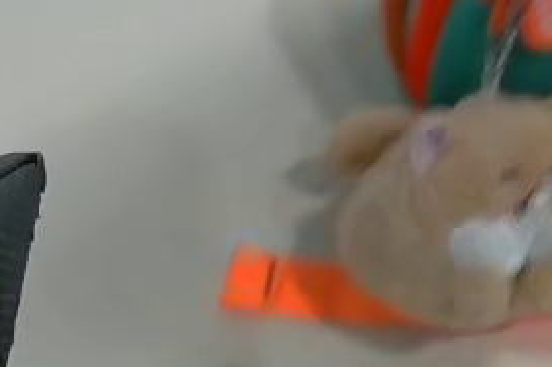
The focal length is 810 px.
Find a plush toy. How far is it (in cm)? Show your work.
Location: (459, 221)
Opposite edges: (456, 105), (481, 326)
Apparent span = sqrt((481 - 456)**2 + (326 - 105)**2) = 222 px
Actual span ~ 5.7 cm
Depth = focal length * actual span / apparent span = 810 * 5.7 / 222 = 20.8 cm
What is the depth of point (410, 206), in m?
0.204
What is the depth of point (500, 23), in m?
0.204
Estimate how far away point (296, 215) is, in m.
0.266
